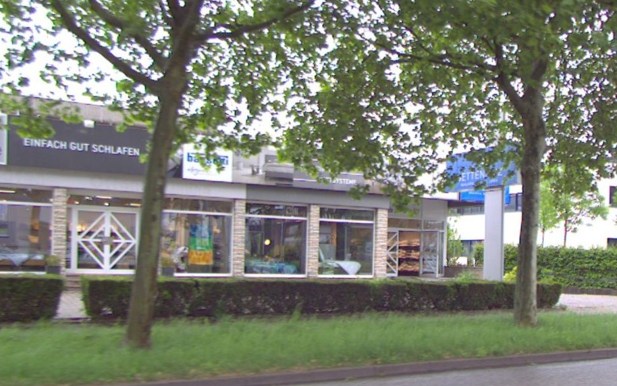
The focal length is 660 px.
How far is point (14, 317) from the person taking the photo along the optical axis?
13.2 metres

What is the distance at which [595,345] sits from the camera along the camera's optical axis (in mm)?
11743

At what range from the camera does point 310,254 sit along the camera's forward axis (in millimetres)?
25416

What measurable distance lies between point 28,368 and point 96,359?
0.77 meters

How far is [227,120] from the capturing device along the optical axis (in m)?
16.5

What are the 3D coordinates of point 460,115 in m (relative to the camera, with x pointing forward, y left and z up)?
(14.22, -3.25, 1.57)

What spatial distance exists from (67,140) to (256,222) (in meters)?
16.8

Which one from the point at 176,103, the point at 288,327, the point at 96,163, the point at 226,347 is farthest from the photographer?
the point at 96,163

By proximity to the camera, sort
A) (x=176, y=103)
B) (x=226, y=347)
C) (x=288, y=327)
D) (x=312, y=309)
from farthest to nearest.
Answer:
(x=312, y=309), (x=288, y=327), (x=176, y=103), (x=226, y=347)

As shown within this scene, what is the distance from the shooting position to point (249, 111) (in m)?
17.4

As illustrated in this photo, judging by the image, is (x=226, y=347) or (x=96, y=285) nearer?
(x=226, y=347)

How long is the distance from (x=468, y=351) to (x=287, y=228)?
38521 millimetres

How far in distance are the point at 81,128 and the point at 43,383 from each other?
15.2 metres

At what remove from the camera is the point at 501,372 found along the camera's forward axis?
9142mm

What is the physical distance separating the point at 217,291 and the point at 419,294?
562cm

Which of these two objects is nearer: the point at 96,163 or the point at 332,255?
the point at 96,163

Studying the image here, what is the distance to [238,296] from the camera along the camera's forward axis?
1540 centimetres

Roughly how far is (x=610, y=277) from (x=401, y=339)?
74.4 ft

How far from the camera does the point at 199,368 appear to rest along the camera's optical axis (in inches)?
343

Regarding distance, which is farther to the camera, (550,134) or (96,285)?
(550,134)

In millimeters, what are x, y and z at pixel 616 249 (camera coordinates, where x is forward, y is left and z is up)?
(29411, -14064, -2455)

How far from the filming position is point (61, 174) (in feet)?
71.4

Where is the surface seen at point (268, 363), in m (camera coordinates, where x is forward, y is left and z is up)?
(9.21, 0.56, -2.30)
